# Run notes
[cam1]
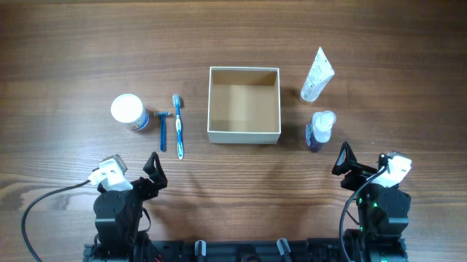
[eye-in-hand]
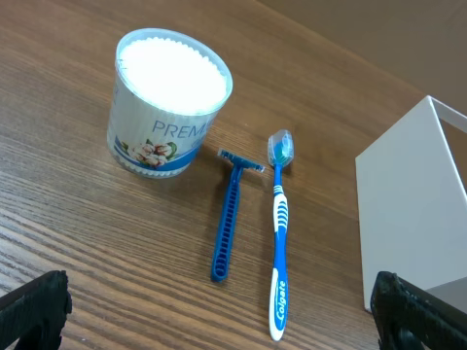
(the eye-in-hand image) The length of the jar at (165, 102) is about 110 mm.
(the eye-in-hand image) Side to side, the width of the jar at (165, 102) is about 71 mm.
